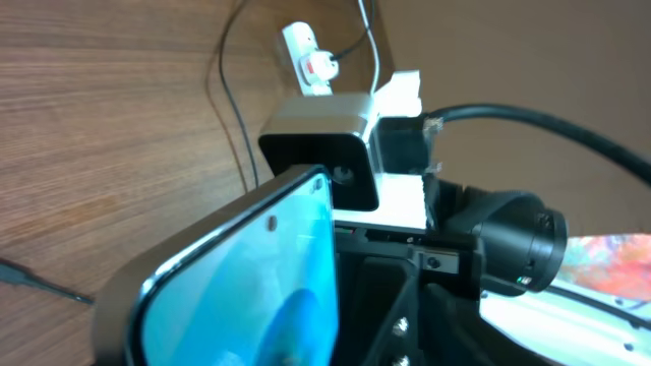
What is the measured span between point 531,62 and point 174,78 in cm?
71.5

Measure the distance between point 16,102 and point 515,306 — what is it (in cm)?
42.7

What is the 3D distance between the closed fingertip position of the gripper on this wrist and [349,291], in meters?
0.03

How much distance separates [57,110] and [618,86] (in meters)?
0.90

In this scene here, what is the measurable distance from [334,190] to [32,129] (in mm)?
296

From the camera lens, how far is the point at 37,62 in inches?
11.20

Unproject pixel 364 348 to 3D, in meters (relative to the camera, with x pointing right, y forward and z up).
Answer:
(0.012, 0.105, -0.053)

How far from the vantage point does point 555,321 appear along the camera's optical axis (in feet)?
0.77

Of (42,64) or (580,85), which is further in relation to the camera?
(580,85)

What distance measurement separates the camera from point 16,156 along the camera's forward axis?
0.871 feet

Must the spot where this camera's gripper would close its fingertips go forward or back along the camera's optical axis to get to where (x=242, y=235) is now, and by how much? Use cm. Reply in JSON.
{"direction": "back", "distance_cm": 3.3}

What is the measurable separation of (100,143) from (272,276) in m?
0.32

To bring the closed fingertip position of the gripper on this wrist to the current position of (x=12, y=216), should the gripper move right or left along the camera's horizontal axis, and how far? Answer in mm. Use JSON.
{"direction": "left", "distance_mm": 248}

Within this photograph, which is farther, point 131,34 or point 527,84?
point 527,84

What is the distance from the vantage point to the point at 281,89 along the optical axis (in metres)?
0.52

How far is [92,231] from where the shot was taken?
29.8cm

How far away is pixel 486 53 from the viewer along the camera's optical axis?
2.457 ft

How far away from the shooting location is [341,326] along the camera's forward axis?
0.11m

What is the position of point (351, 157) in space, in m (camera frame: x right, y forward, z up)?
(0.008, 0.111, 0.009)

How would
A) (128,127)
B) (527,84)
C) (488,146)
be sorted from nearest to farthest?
1. (128,127)
2. (527,84)
3. (488,146)

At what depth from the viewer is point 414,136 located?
0.11 metres

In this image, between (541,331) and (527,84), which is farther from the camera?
(527,84)

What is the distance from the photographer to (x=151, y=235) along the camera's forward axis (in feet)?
1.11

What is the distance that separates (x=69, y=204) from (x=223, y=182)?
0.16 meters

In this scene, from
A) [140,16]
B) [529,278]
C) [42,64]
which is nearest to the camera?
[529,278]

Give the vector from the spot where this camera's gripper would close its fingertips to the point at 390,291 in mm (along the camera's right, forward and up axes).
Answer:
(24, 23, -5)

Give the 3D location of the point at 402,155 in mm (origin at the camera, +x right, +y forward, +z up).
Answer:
(27, 117, 10)
